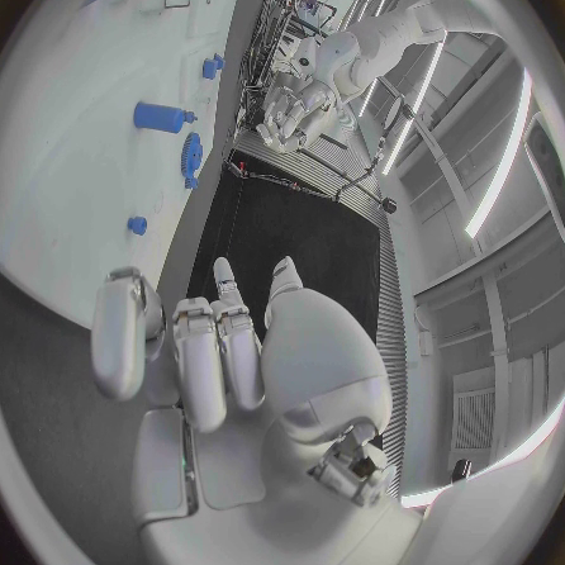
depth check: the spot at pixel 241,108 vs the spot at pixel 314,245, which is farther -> The spot at pixel 314,245, it's more distant.
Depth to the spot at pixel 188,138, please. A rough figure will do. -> Approximately 8 inches.
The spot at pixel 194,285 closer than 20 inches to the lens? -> No.
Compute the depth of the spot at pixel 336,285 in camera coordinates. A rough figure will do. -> The spot at pixel 336,285 sits about 41 inches away.
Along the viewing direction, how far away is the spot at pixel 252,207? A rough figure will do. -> I'd estimate 37 inches.
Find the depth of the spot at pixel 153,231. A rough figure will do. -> 7 inches, roughly.
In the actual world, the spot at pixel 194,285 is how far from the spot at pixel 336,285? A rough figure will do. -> About 32 inches apart.
